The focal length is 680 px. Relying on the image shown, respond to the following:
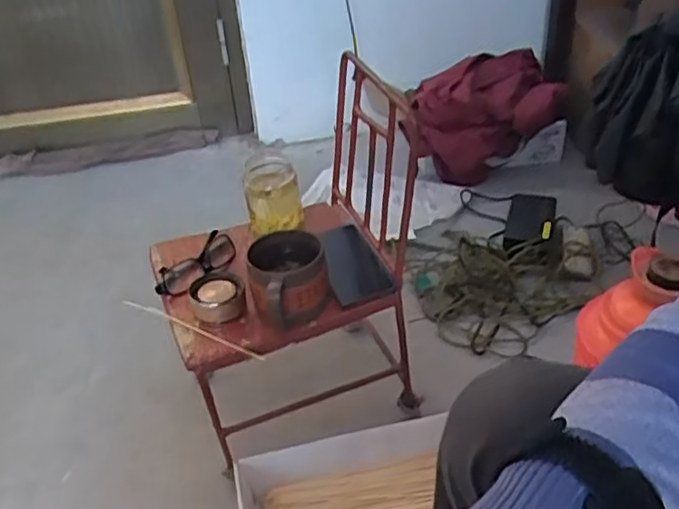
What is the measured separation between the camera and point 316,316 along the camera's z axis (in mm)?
802

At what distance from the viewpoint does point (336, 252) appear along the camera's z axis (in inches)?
35.30

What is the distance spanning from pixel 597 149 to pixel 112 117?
1165mm

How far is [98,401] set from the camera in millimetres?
1049

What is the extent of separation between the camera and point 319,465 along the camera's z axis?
32.95 inches

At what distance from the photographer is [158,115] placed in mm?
1650

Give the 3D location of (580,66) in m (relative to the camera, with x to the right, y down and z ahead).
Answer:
(0.552, -0.430, 1.551)

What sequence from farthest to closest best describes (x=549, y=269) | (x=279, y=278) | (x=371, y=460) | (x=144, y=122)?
(x=144, y=122) > (x=549, y=269) > (x=371, y=460) > (x=279, y=278)

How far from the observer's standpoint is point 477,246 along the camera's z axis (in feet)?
4.034

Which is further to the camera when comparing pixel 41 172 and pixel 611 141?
pixel 41 172

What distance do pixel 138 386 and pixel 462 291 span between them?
56.2cm

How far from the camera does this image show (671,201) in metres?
1.034

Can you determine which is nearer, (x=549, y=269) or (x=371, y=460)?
(x=371, y=460)

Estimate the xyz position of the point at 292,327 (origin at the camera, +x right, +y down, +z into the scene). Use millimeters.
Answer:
(-54, 86, 790)

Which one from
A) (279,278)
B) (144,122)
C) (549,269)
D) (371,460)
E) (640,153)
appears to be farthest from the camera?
(144,122)

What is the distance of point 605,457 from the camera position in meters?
0.268

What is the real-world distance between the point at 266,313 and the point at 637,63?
2.274 ft

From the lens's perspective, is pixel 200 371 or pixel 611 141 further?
pixel 611 141

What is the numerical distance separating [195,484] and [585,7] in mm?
1319

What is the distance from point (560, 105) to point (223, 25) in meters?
0.784

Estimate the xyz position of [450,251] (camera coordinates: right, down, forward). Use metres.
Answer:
(0.208, -0.005, 1.267)

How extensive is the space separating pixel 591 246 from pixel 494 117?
0.373 m

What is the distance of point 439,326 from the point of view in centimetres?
113.3
